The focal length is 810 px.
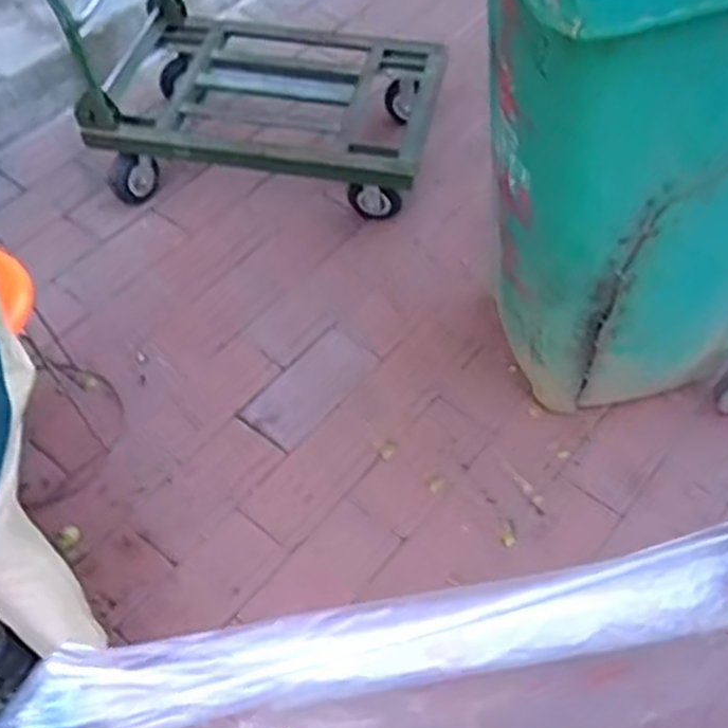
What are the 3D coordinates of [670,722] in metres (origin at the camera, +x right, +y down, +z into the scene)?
(0.498, 0.581, 1.252)

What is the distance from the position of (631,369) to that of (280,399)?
0.711m

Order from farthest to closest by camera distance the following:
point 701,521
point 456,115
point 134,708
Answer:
point 456,115 > point 701,521 > point 134,708

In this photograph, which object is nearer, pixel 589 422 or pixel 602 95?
pixel 602 95

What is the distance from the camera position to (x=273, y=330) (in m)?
1.843

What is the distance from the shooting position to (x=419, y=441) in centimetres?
161.1

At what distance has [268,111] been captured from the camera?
1.952m

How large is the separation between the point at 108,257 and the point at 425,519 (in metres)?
0.999

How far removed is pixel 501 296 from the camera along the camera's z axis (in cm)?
167.3

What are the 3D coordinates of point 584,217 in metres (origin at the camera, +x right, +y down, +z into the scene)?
(0.337, -0.222, 1.212)

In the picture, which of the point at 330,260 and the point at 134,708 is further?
the point at 330,260

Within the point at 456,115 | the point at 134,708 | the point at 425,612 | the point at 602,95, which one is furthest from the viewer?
the point at 456,115

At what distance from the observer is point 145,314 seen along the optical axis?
6.070ft

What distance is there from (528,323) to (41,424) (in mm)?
953

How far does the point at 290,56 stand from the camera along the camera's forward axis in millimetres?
2079

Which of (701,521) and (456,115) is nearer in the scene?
(701,521)

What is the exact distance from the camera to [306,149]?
6.140 ft

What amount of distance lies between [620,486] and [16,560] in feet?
3.444

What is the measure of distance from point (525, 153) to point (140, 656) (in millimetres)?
1028

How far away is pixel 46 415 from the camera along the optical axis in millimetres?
1625

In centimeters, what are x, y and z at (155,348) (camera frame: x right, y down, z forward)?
(-44.2, -3.1, 179.2)

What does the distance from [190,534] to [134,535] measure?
0.346 ft

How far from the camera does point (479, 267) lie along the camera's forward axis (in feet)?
5.696
